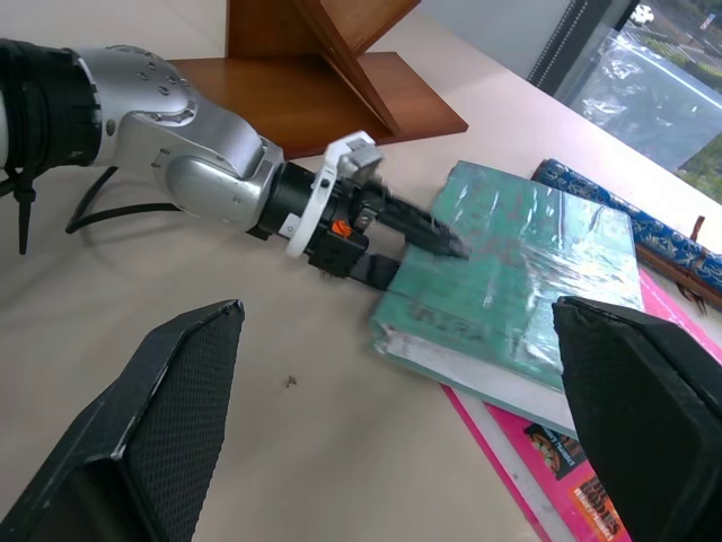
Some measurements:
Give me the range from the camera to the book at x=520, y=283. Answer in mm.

About 310 millimeters.

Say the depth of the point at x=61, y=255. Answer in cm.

About 28.2 centimeters.

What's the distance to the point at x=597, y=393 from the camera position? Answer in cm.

About 8.1 centimeters.

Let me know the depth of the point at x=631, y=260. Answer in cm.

About 34.2 centimeters.

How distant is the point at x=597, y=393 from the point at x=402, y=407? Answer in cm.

About 21.2 centimeters.

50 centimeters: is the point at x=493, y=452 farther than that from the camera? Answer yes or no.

No.

